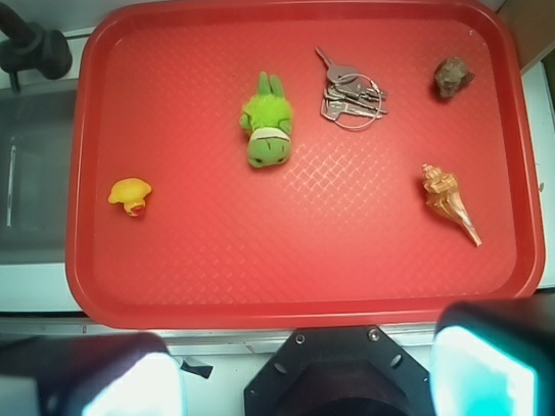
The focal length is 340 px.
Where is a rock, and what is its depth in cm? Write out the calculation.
Pixel: (453, 78)
Edges: (437, 88), (465, 64)
Apparent size = sqrt((465 - 437)^2 + (88 - 64)^2) = 37 px
Physical size: about 3.5 cm
Depth = focal length * physical size / apparent size = 340 * 3.5 / 37 = 32.2 cm
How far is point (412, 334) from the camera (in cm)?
29.1
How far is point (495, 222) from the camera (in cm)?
30.8
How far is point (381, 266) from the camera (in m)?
0.301
